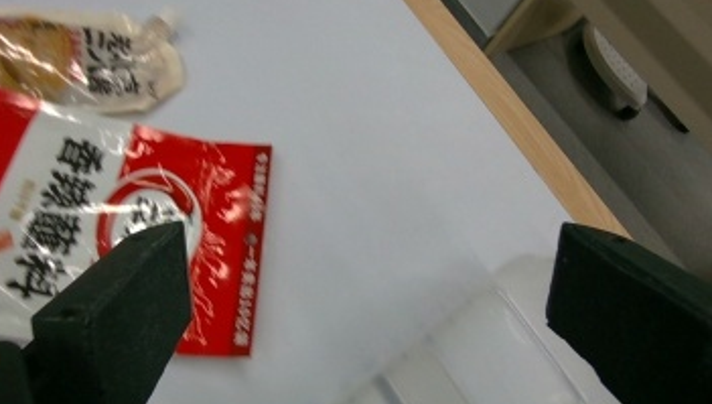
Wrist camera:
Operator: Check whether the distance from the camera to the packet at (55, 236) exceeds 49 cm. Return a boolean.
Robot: false
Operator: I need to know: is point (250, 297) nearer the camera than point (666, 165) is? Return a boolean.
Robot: true
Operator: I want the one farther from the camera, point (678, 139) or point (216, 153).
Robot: point (678, 139)
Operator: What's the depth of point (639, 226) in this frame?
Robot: 150 cm
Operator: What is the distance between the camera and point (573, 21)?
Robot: 186 cm
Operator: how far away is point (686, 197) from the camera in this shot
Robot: 168 cm
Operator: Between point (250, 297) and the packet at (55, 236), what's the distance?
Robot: 12 cm
